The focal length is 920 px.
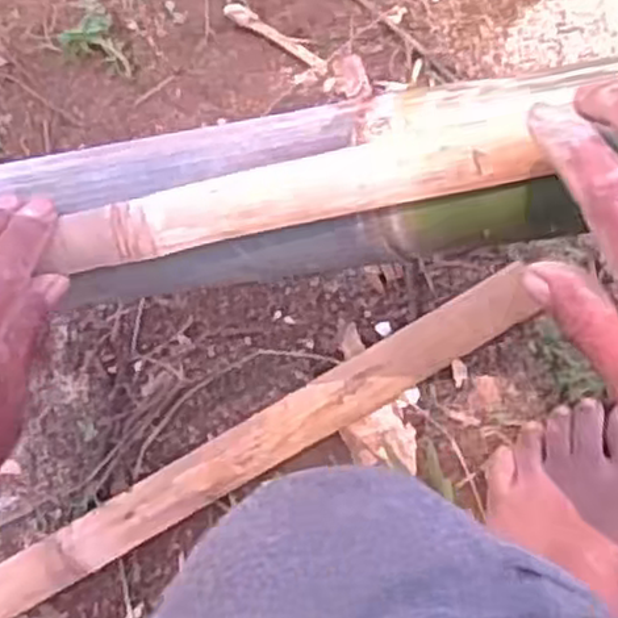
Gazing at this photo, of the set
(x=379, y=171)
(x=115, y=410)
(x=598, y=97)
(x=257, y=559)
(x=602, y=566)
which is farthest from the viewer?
(x=115, y=410)

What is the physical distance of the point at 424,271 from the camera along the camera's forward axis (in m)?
0.613

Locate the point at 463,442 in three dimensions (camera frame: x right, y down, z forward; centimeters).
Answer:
(10.1, 8.6, 60.7)

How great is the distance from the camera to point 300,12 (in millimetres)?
638

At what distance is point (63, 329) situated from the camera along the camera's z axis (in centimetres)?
67.8

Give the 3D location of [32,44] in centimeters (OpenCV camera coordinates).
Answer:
(-20.8, -20.0, 68.6)

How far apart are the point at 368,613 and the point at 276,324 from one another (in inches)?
17.14

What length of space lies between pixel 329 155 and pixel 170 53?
0.970ft

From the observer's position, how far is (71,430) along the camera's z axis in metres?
0.672

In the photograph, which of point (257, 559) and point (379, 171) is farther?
point (379, 171)

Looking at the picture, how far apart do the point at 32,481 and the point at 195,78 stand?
31.1 cm

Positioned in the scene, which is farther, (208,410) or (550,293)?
(208,410)

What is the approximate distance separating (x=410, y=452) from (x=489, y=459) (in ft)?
0.171

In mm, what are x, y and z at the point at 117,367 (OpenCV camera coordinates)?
(-135, 40, 665)

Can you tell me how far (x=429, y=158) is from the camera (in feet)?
1.309

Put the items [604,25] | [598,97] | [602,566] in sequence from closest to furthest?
1. [598,97]
2. [602,566]
3. [604,25]

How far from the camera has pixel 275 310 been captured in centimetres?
64.0

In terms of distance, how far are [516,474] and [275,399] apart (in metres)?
0.168

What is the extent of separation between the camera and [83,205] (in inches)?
17.69

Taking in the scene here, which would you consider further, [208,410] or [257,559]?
[208,410]

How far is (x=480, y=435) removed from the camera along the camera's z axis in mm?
603

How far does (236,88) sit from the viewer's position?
650 mm

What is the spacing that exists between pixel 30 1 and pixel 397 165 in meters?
0.412
